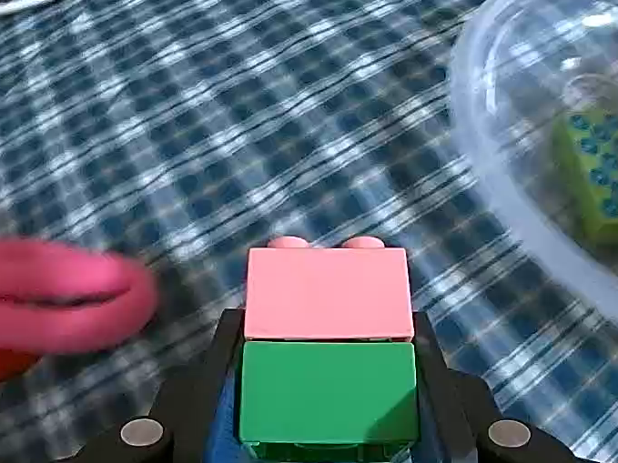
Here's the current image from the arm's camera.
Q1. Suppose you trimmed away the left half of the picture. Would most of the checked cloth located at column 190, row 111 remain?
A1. No

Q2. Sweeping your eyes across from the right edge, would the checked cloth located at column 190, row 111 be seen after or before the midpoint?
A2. After

